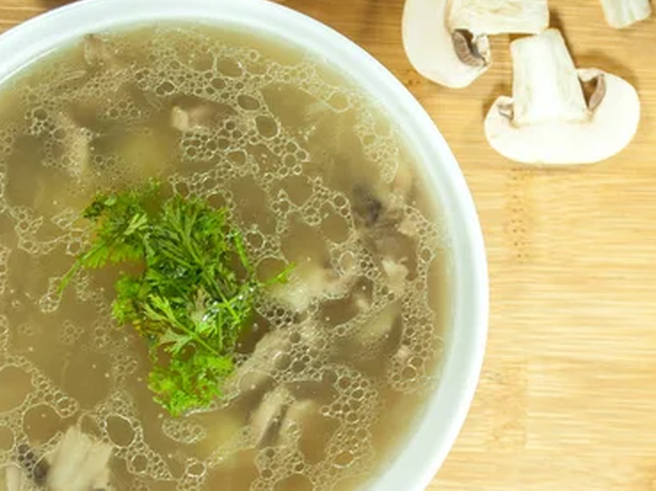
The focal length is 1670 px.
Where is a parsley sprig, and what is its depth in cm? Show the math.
Pixel: (176, 287)
Endpoints: (139, 189), (219, 395)
Size in pixels = √((219 - 139)² + (395 - 189)²) = 221 px
Physical size ≈ 6.5 cm
Depth = focal length · physical size / size in pixels = 1670 · 6.5 / 221 = 49.1 cm
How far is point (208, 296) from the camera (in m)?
0.486
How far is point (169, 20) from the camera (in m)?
0.498
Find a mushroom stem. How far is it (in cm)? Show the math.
Pixel: (496, 8)
Endpoints: (452, 0), (548, 16)
Size in pixels = √((548 - 452)² + (16 - 0)²) = 97 px
Physical size ≈ 3.2 cm
Depth = focal length · physical size / size in pixels = 1670 · 3.2 / 97 = 55.1 cm
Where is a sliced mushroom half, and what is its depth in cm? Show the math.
Pixel: (560, 109)
Endpoints: (496, 100), (637, 125)
Size in pixels = √((637 - 496)² + (125 - 100)²) = 143 px
Physical size ≈ 4.7 cm
Depth = focal length · physical size / size in pixels = 1670 · 4.7 / 143 = 54.9 cm
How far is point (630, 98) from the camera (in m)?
0.546
